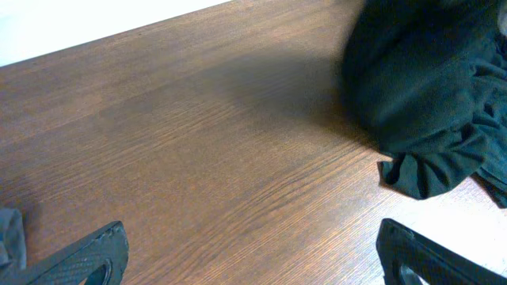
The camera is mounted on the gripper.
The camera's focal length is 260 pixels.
How far are the fingers' ends from the grey garment at (13, 246)? Give it in centimeters.
=> approx. 33.6 centimetres
